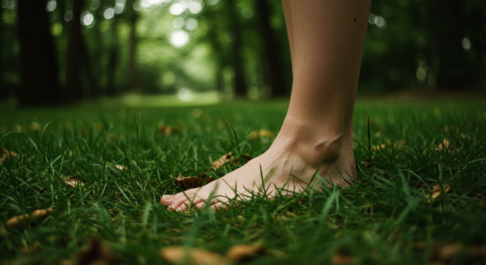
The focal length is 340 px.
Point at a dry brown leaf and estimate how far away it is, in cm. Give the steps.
Pixel: (29, 218)
Endpoints: (6, 224), (53, 210)
Span in the image = √((53 - 6)² + (224 - 210)²) = 49 px
True span ≈ 5.5 cm
Depth = focal length × true span / span in the image = 340 × 5.5 / 49 = 38.2 cm
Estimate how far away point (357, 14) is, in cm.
47.1
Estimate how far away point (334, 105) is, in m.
0.490
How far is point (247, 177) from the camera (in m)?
0.503
